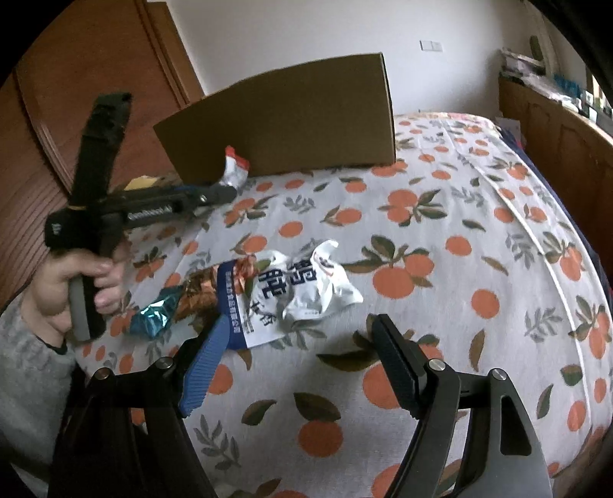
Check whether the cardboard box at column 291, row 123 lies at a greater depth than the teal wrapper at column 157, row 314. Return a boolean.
true

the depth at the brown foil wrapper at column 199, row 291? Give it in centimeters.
14.9 centimeters

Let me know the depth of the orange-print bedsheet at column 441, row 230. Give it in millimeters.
154 millimeters

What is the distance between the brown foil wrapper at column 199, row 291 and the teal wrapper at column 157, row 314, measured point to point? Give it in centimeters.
4.4 centimeters

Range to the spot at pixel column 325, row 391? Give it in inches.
4.1 inches

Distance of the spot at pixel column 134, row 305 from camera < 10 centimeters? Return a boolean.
false

